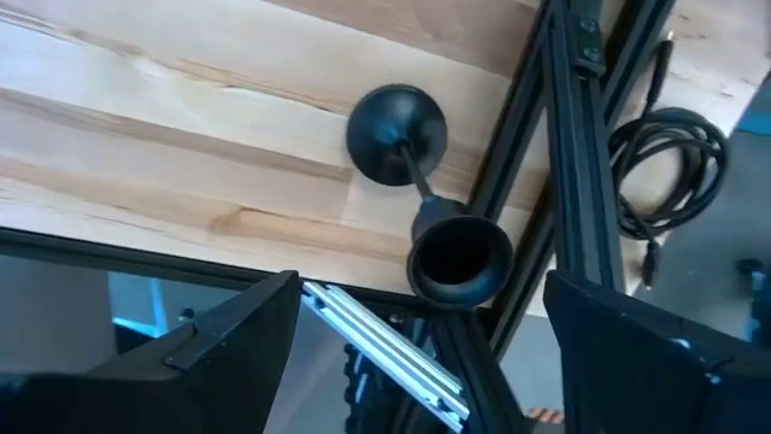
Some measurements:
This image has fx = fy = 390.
Along the gripper's pointing direction, the black frame rail at (560, 133) lies ahead of the fingertips by 0.116 m.
Relative to the end effector, the black frame rail at (560, 133) falls on the right.
Going by the hand-eye camera, the hand must shift toward the black frame rail at (560, 133) up.
